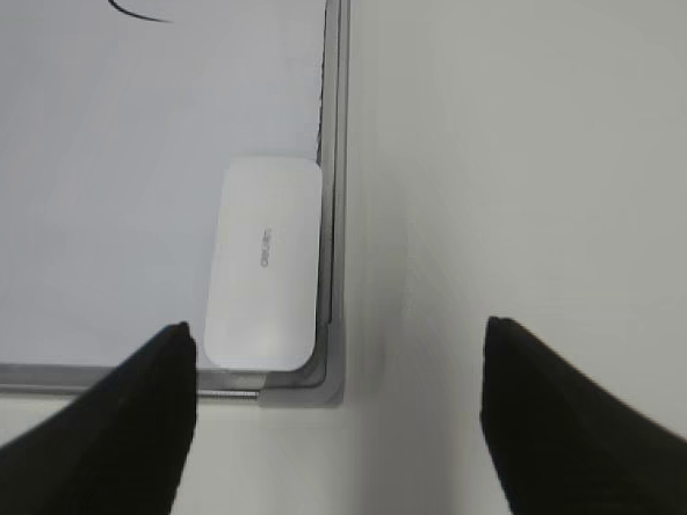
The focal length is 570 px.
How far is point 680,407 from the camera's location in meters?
0.33

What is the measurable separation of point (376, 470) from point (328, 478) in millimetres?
26

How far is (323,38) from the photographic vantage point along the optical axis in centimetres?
41.9

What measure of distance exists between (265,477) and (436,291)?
145mm

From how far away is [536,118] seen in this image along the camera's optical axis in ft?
1.32

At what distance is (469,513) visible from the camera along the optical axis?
307 mm

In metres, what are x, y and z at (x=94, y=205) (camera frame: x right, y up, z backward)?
(-0.160, 0.033, -0.367)

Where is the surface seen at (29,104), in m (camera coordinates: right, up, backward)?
(-0.218, 0.106, -0.395)

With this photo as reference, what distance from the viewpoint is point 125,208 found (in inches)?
14.42

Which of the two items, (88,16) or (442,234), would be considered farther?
(88,16)

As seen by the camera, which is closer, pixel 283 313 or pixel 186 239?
pixel 283 313

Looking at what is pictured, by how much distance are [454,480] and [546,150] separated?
0.23 meters

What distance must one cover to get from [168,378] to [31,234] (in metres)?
0.31

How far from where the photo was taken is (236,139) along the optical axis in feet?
1.26

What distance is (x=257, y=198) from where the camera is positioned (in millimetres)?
348

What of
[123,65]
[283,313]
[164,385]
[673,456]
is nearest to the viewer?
[673,456]

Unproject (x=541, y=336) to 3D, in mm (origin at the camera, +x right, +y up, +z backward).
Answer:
(118, -47, -343)

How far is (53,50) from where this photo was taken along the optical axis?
1.357 feet

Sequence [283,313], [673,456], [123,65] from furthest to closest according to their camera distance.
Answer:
[123,65], [283,313], [673,456]

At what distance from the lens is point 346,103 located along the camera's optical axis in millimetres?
402

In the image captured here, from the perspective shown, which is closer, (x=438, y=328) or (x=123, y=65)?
(x=438, y=328)

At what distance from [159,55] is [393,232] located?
21.6cm

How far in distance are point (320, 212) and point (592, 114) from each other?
0.702 feet
